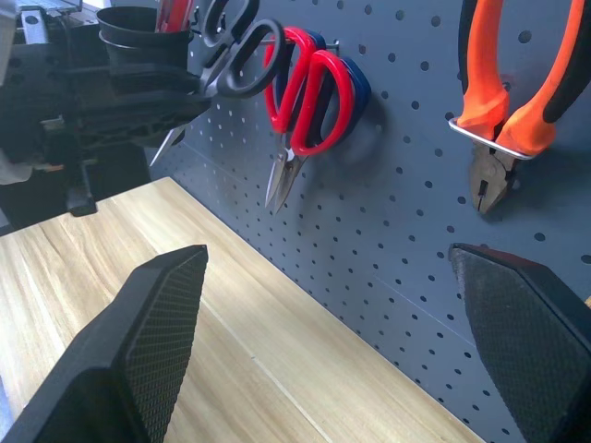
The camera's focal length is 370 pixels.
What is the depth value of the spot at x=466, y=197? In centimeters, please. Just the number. 22.7
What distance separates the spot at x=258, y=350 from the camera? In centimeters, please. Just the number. 37.2
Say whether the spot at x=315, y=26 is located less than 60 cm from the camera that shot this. yes
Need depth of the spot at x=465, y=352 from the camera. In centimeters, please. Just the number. 28.6
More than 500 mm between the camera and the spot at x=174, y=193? yes
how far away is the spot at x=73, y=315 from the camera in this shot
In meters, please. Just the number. 0.403
